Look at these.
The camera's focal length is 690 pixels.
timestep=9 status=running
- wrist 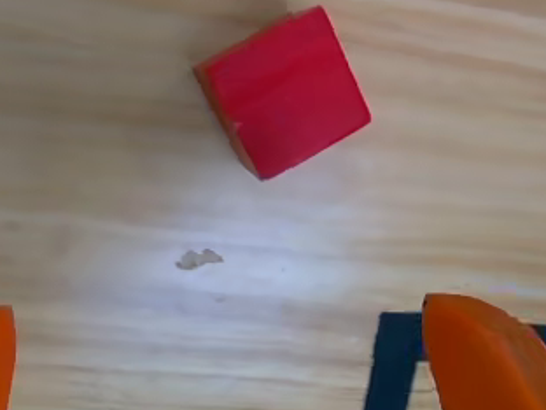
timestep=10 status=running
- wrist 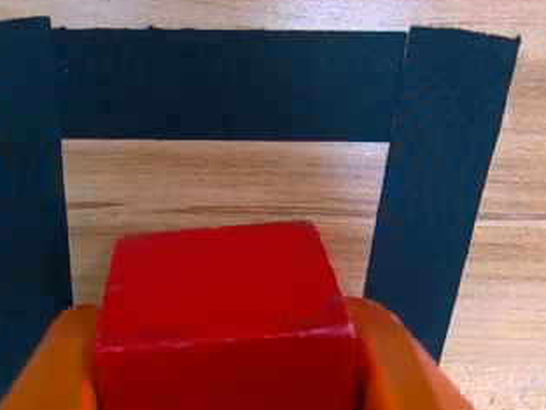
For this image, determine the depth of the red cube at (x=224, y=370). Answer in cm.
Looking through the camera, the red cube at (x=224, y=370) is about 10.4 cm away.

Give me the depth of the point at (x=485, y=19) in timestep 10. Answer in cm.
The point at (x=485, y=19) in timestep 10 sits 13.0 cm from the camera.

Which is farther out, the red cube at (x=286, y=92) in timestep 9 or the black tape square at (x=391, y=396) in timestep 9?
Between the red cube at (x=286, y=92) in timestep 9 and the black tape square at (x=391, y=396) in timestep 9, the one lying at greater depth is the black tape square.

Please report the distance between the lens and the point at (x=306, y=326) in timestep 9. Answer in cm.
By my estimate, the point at (x=306, y=326) in timestep 9 is 28.0 cm from the camera.

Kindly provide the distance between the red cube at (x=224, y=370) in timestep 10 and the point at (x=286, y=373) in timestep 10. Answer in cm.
The point at (x=286, y=373) in timestep 10 lies at a distance from the red cube at (x=224, y=370) in timestep 10 of about 1.0 cm.

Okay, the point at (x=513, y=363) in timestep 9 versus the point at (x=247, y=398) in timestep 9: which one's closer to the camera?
Of the two, the point at (x=513, y=363) in timestep 9 and the point at (x=247, y=398) in timestep 9, the one nearest the camera is the point at (x=513, y=363) in timestep 9.

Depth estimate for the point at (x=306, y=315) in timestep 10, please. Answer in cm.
The camera is separated from the point at (x=306, y=315) in timestep 10 by 10.6 cm.

